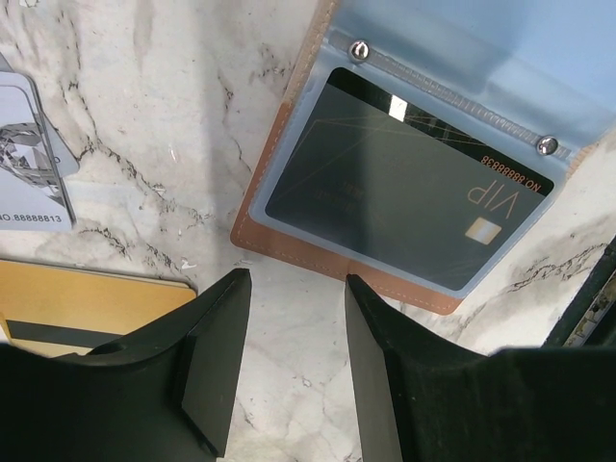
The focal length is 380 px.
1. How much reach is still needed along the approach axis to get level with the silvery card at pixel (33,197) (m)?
About 0.018 m.
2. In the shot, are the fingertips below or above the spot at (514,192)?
Below.
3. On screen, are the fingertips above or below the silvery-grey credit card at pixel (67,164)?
Below.
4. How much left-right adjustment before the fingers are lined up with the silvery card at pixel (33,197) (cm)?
Left: 9.7 cm.
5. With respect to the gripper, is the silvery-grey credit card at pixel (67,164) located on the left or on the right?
Left.
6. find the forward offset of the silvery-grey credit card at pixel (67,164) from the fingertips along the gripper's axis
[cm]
About 2.4 cm.
